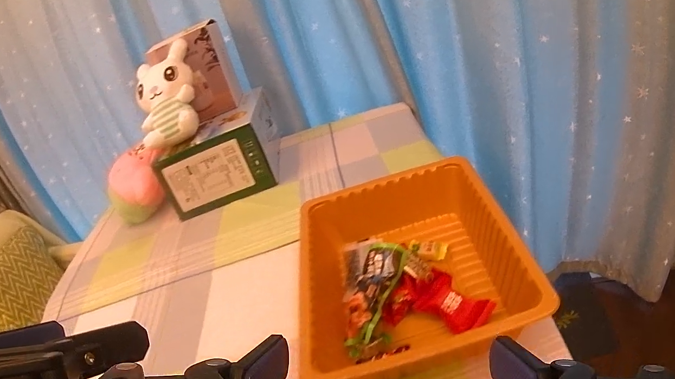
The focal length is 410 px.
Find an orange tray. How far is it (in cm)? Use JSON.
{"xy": [439, 201], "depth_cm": 50.8}
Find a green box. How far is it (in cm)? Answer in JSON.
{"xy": [229, 162], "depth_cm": 64.2}
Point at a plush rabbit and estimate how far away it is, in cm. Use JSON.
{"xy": [166, 86], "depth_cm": 58.3}
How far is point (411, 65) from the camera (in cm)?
85.2
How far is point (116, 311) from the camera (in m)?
0.530
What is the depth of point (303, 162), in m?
0.735
